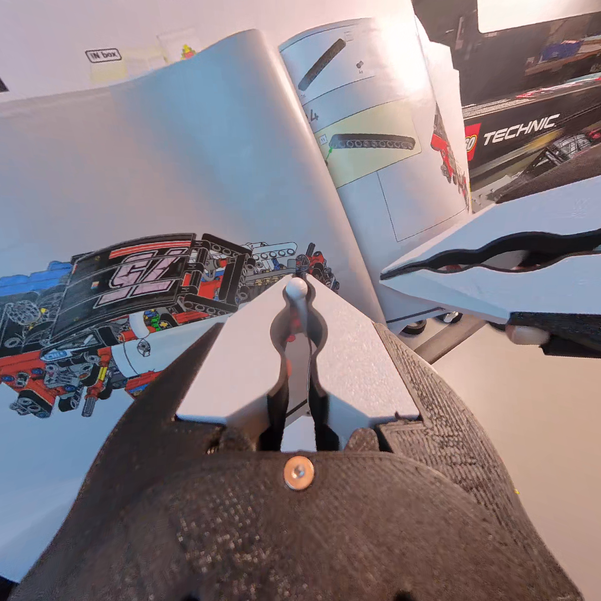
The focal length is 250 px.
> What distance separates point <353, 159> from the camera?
approx. 164 mm
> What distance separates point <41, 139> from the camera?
approx. 94 mm
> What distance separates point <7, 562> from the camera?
approx. 122 mm
